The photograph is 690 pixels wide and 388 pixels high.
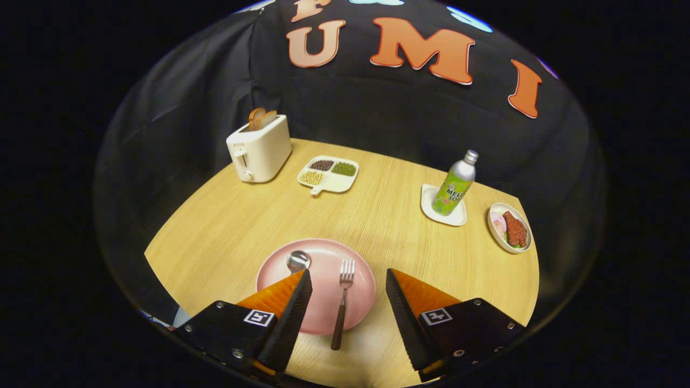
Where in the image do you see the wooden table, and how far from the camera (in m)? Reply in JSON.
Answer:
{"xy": [232, 226], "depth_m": 0.353}

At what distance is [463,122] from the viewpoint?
0.46 m

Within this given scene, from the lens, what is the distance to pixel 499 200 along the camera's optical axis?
46.8 cm

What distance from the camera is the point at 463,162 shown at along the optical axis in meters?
0.32

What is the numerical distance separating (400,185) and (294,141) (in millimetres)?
506

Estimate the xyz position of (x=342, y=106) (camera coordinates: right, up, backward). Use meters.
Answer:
(-0.028, 0.430, -0.606)

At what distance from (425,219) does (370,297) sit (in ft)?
0.83

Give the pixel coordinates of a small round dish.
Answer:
(509, 229)

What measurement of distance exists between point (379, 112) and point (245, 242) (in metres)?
0.64

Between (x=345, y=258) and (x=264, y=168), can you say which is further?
(x=264, y=168)

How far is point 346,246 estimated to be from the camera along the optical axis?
0.32m

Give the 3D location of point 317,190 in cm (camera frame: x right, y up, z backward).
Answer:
(-7.9, 3.1, -43.8)

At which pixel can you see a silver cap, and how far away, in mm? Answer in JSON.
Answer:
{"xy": [471, 156], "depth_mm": 297}

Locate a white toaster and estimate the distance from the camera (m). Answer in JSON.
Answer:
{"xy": [259, 148], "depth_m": 0.384}

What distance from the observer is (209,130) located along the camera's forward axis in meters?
0.59

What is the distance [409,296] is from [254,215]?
1.306ft

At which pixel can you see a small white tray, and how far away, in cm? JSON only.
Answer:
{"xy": [458, 218], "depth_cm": 39.8}

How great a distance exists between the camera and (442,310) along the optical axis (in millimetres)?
65

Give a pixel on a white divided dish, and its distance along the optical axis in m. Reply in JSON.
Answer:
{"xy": [329, 175], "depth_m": 0.500}

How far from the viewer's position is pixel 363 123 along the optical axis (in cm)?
63.3

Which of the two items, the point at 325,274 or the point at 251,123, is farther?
the point at 251,123

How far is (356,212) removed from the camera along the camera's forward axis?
1.360 ft

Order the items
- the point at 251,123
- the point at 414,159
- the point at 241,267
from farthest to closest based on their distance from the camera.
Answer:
the point at 414,159 → the point at 251,123 → the point at 241,267
